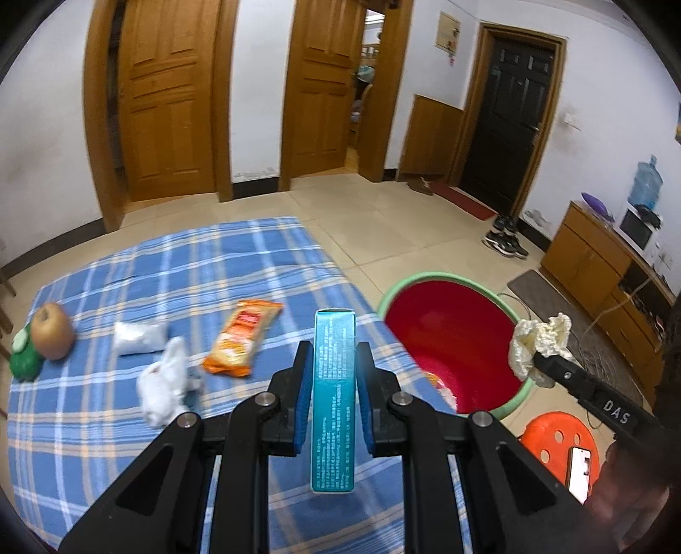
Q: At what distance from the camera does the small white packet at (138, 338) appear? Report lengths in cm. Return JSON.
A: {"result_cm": 20.7}
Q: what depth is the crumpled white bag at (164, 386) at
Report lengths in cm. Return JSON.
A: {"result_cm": 15.5}
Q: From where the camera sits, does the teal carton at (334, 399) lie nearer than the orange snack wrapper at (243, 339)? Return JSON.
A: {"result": true}
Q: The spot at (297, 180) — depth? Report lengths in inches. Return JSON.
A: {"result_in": 81.2}
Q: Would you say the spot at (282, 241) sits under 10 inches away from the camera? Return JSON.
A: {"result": false}
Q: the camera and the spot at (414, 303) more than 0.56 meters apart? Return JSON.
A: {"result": false}
